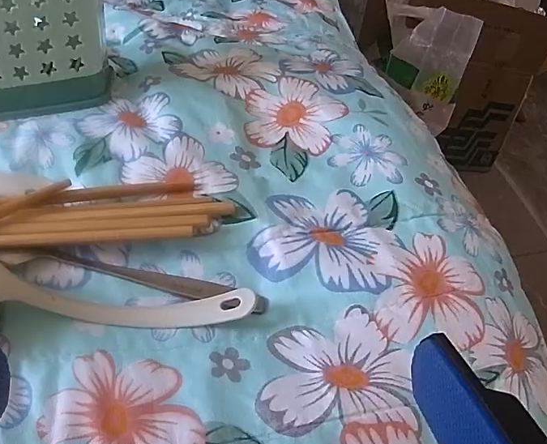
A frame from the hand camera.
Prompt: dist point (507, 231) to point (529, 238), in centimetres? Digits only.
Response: 6.3

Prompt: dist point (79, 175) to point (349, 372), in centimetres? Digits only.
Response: 18.0

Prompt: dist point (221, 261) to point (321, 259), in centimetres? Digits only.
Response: 5.0

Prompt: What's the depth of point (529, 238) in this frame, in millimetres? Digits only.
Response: 1080

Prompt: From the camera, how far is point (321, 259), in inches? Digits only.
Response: 9.8

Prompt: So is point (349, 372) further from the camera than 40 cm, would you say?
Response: no

